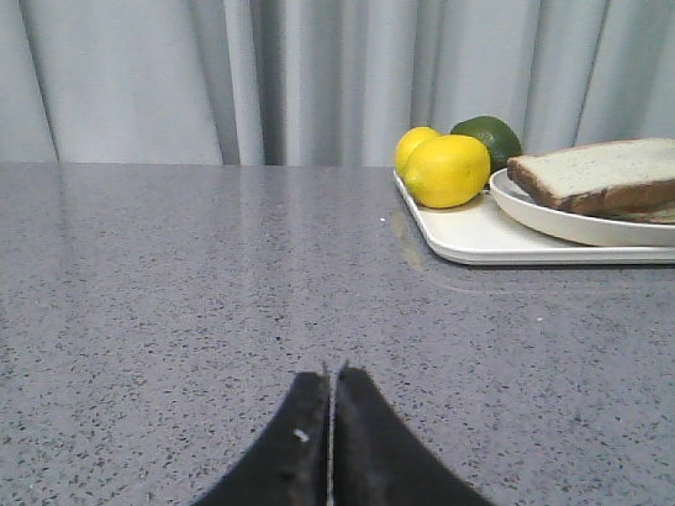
Can you tell whether the lemon at (448, 167) is broader than 3.1 cm? Answer yes or no.
Answer:
Yes.
How far into the scene is the round white plate, counting from the camera, in centimeters?
Answer:
43 cm.
What distance separates the bread at (646, 173) from the camera, in centimeters?
Answer:
45 cm.
